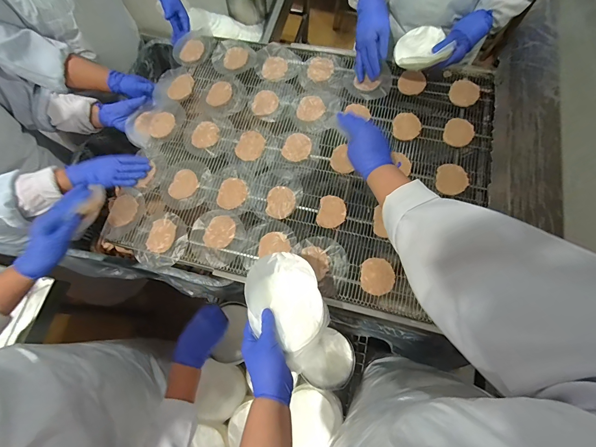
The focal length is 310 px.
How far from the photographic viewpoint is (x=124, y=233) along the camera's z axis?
0.673 meters

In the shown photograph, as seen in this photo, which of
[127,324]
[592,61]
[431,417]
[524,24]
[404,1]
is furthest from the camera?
[127,324]

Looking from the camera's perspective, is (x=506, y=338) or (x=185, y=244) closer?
(x=506, y=338)

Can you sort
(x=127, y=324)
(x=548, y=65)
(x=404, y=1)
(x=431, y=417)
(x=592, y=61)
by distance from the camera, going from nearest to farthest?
(x=431, y=417)
(x=592, y=61)
(x=548, y=65)
(x=404, y=1)
(x=127, y=324)

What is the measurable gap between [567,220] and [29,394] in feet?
2.514

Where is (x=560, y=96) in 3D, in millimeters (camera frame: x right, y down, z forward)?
(392, -190, 463)

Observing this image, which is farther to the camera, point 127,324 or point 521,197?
point 127,324

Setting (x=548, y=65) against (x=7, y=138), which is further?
(x=7, y=138)

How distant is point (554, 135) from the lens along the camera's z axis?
449 millimetres

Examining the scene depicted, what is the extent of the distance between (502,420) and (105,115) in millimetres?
948

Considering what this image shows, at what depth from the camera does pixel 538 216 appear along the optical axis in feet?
1.470

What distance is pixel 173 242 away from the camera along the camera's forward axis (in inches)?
25.92

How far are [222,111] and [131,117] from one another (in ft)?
0.777

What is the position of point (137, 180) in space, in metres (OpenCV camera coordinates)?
(-0.369, -0.100, 0.710)

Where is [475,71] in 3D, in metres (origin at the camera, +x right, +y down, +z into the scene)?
(0.425, -0.366, 0.743)

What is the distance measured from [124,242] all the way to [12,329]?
36.1 cm

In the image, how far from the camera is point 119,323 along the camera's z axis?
1303mm

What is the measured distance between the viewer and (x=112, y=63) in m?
0.871

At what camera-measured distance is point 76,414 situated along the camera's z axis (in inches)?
17.94

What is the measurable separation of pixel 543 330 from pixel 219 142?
0.678 metres

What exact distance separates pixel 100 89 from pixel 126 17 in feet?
0.960

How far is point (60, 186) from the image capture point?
68.6cm

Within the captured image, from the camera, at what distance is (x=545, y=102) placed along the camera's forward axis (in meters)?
0.494
